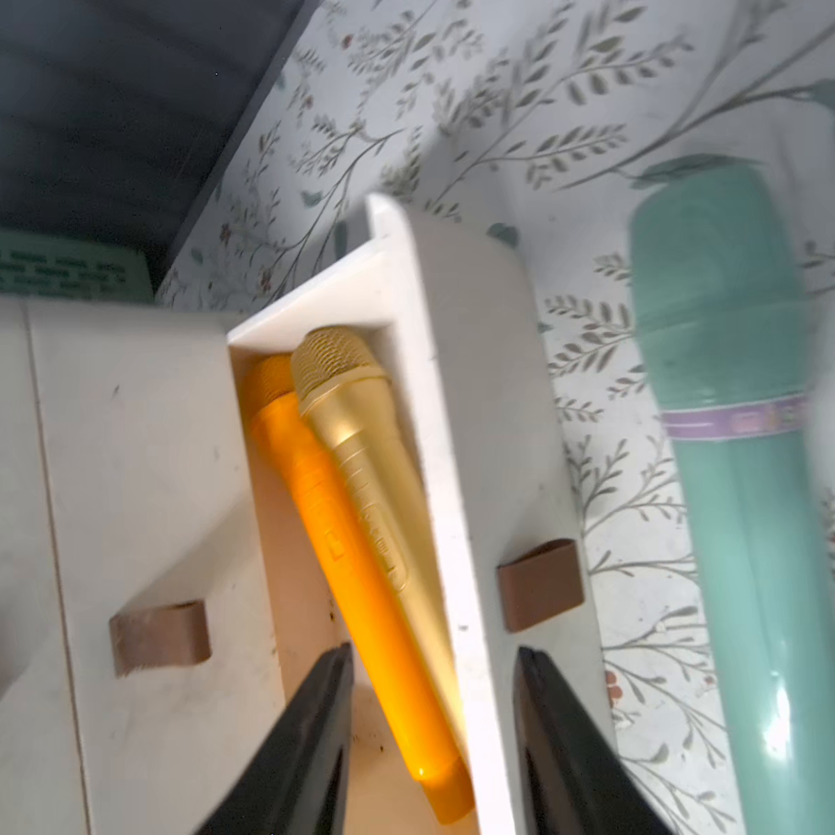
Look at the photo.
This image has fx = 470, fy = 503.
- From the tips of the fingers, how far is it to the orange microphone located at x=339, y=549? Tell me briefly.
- About 16.1 centimetres straight-line.
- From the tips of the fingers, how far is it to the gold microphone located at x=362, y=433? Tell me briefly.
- About 14.2 centimetres straight-line.
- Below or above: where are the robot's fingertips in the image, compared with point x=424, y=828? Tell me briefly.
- In the image, the robot's fingertips are above point x=424, y=828.
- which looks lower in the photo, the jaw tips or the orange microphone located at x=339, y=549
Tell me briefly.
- In the photo, the jaw tips appear lower than the orange microphone located at x=339, y=549.
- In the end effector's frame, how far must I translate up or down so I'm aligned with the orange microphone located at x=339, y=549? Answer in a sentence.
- Move the gripper 8.3 centimetres down.
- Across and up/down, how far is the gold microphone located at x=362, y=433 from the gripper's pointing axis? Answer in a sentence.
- Go 3.8 centimetres left and 2.2 centimetres down.
